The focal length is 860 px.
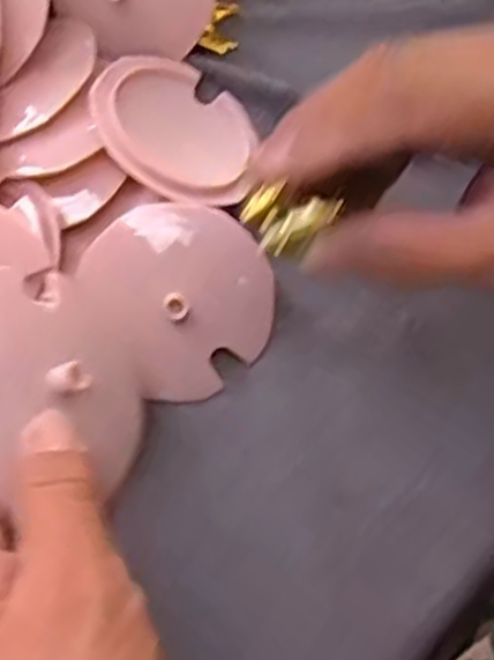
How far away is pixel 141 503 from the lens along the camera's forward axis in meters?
0.34

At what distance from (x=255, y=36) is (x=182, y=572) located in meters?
0.24

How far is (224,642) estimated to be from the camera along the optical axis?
32.6 cm

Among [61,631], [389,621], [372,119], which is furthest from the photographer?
[389,621]

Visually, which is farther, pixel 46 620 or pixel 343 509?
pixel 343 509

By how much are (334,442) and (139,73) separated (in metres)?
0.17

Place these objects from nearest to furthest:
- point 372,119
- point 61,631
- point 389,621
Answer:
point 61,631, point 372,119, point 389,621

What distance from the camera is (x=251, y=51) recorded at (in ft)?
1.30

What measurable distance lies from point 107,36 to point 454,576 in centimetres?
26.6

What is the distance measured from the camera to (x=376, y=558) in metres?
0.34

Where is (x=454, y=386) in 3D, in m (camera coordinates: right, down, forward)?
(0.081, 0.022, 0.346)

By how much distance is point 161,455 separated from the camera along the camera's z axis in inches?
13.44

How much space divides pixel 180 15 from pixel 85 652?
0.27 m

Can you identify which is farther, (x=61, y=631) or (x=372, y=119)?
(x=372, y=119)

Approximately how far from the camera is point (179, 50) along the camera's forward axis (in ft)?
1.25

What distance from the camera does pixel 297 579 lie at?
1.108 feet

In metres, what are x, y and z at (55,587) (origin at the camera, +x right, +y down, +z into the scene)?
(-0.046, 0.061, 0.209)

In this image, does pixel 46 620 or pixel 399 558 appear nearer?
pixel 46 620

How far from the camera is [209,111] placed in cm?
37.9

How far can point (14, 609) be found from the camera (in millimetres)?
206

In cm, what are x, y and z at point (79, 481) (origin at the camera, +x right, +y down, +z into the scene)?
(-4.5, 4.0, 23.1)

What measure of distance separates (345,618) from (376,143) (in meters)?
0.19

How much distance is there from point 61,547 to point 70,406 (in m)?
0.06
